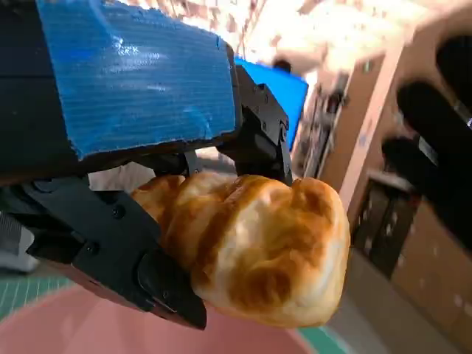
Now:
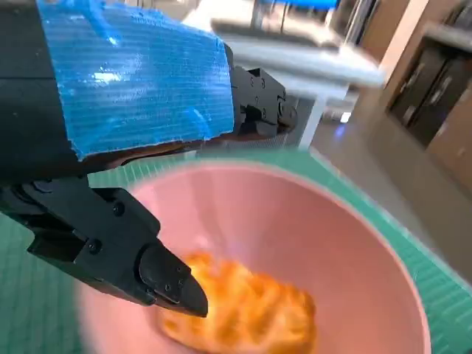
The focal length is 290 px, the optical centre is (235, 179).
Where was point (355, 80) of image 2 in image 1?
hidden
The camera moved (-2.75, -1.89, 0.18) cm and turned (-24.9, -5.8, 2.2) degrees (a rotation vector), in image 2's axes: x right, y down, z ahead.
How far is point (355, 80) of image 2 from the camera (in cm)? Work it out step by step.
Match in image 1: hidden, so can't triangulate
Estimated depth ≈ 90.7 cm
